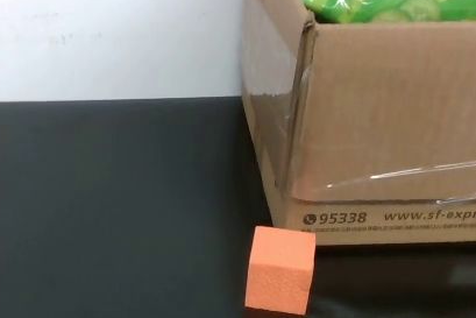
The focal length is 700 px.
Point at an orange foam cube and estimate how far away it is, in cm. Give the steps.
Position in the image: (282, 258)
Endpoints: (274, 311), (286, 230)
Apparent size = sqrt((286 - 274)^2 + (311 - 230)^2) = 82 px
Real size ≈ 5.1 cm
Distance = focal length * real size / apparent size = 700 * 5.1 / 82 = 43.5 cm
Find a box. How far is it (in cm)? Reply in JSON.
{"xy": [385, 126], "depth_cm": 40.6}
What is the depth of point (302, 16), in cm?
38.2
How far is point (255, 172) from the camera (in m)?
0.55
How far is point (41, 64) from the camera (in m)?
0.62
